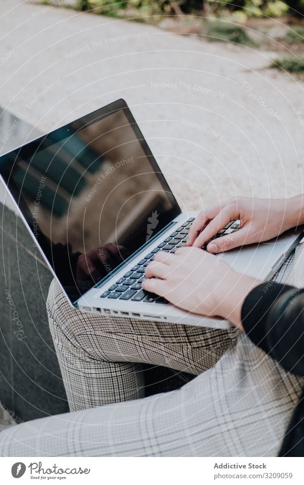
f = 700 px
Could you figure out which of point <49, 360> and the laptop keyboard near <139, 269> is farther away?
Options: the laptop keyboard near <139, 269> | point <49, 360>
point <49, 360>

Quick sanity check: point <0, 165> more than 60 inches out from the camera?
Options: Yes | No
No

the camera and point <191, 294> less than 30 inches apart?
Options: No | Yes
No

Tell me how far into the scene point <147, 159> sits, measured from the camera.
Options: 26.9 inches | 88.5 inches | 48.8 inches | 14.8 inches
48.8 inches

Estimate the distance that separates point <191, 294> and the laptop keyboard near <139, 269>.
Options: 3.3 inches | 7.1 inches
7.1 inches

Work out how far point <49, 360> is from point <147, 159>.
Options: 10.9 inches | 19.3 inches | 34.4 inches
19.3 inches

